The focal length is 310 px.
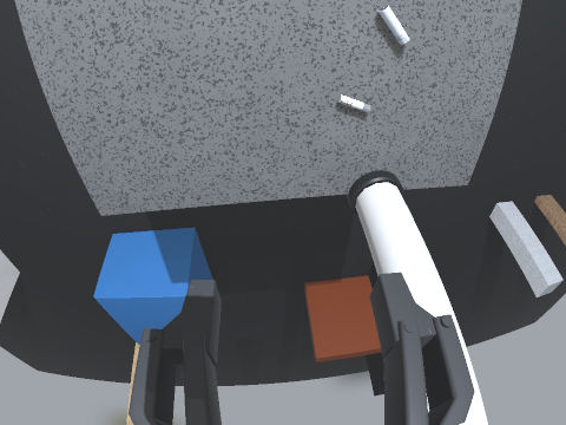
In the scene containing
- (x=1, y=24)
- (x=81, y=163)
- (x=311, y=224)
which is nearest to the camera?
(x=81, y=163)

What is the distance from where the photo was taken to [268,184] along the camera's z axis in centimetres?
46.5

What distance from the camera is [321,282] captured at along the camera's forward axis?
2.14m

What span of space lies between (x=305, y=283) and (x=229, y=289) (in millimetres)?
536

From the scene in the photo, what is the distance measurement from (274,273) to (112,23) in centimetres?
186.9

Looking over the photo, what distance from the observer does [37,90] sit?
0.99 m

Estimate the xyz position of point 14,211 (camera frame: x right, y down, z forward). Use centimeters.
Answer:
(-163.9, -0.4, 143.1)

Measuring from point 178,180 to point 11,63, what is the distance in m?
1.24

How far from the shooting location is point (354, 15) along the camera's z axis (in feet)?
0.99

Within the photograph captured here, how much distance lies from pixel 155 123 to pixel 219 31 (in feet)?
0.48

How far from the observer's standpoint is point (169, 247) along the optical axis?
1562 mm

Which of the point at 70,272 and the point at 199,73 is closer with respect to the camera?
the point at 199,73

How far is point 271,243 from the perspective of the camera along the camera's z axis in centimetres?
182.0

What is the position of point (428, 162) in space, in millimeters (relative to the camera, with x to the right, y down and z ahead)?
(232, -79, 460)

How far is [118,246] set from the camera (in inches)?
61.84

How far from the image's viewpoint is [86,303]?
2188mm

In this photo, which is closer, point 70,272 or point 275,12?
point 275,12
